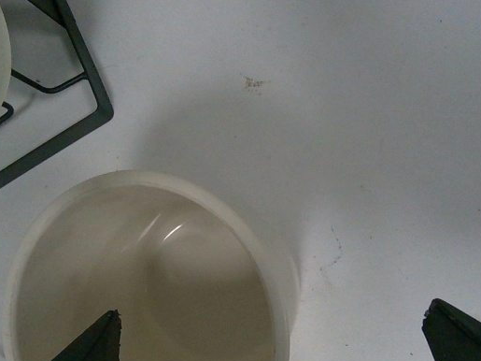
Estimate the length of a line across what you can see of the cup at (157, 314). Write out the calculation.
Physical size ≈ 9.2 cm
Endpoints: (9, 291), (288, 335)
Size in the image = √((288 - 9)² + (335 - 291)²) = 282 px
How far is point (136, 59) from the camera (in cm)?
20.1
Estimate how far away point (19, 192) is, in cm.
22.0
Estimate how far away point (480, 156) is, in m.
0.160
